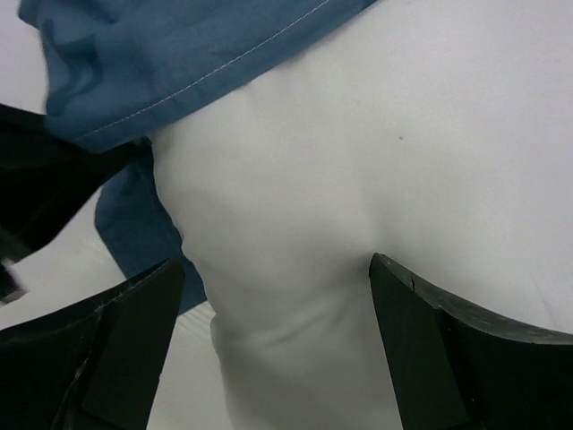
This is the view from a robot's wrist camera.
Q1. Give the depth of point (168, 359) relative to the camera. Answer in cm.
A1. 30.0 centimeters

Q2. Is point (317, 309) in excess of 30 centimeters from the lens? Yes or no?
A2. no

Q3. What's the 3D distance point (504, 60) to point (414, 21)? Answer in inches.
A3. 1.5 inches

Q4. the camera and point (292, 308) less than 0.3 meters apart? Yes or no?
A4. yes

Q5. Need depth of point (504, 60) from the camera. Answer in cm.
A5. 14.0 centimeters

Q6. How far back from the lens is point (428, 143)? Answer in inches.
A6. 5.6 inches

